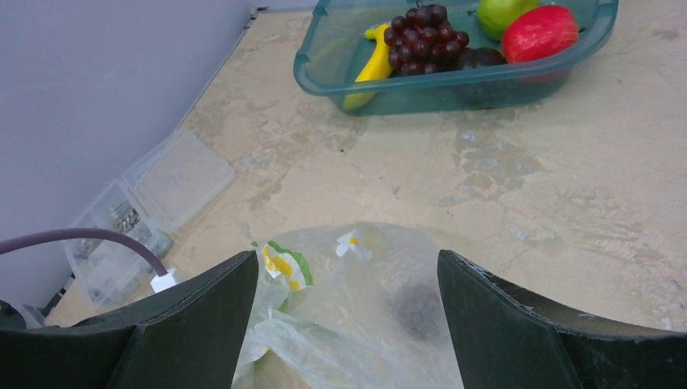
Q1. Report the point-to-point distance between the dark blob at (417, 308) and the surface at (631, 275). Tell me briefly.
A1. ~18.4 cm

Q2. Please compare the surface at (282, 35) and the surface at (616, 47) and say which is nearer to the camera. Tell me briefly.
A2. The surface at (616, 47), it seems.

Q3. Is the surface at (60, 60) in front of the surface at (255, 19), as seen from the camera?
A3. Yes

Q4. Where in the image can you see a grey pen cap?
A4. I can't spot any grey pen cap.

